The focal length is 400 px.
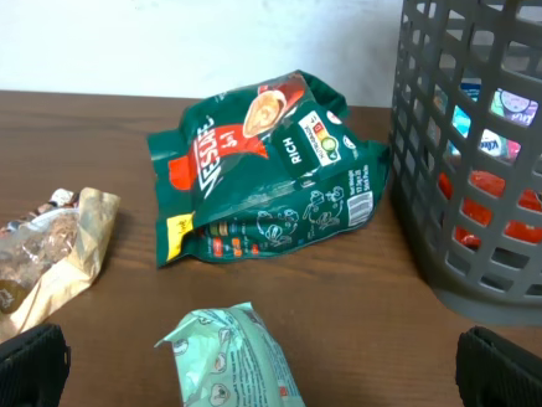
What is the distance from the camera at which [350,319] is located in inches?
11.66

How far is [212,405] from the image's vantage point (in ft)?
0.648

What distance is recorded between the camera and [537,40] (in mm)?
175

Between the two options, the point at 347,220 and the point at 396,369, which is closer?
the point at 396,369

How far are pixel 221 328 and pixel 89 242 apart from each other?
136 millimetres

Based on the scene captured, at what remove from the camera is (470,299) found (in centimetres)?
29.5

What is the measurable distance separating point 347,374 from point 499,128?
0.172m

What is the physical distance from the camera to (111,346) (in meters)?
0.268

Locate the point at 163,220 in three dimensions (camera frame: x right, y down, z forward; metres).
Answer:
(-0.095, 0.015, 0.352)

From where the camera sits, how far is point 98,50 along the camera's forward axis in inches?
22.69

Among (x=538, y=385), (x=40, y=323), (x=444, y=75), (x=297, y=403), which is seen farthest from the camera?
(x=40, y=323)

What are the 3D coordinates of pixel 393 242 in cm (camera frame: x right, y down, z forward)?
(11.1, 3.5, 36.7)

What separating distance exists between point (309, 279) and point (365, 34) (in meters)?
0.381

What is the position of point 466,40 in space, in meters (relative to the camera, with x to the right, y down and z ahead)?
(0.106, -0.089, 0.220)

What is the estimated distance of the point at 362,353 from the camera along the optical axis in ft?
0.899

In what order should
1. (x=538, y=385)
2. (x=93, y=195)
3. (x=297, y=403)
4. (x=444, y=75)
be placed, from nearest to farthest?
(x=538, y=385), (x=297, y=403), (x=444, y=75), (x=93, y=195)

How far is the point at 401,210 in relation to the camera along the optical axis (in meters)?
0.387

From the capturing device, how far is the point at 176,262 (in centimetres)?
33.4

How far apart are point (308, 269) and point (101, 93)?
461mm

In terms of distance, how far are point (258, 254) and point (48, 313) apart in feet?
0.535

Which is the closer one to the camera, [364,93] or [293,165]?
[293,165]

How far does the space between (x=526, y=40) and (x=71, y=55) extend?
1.937 ft

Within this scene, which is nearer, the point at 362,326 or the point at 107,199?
the point at 362,326
